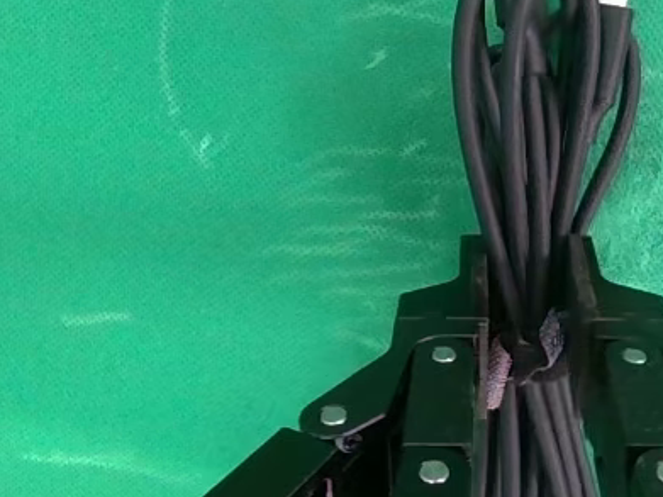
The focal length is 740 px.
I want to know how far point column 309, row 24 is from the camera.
0.175 m

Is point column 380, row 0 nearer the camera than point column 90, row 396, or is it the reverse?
Point column 380, row 0

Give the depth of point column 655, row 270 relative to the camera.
0.169 m

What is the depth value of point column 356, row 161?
0.180 m

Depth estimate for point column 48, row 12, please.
0.190 m

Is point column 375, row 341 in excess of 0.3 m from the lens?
No

